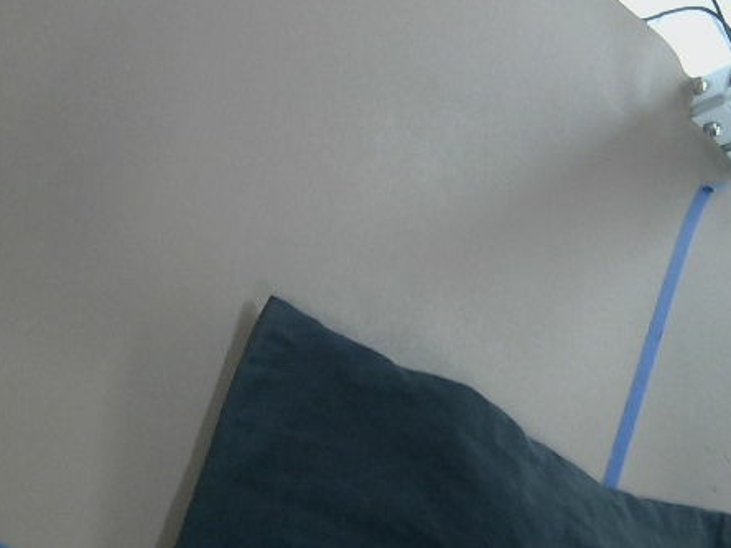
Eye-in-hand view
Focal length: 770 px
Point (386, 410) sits 32 centimetres from the camera.
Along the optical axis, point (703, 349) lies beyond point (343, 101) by 9 centimetres.
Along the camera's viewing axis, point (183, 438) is 27 centimetres out.
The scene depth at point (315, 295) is 31 centimetres.
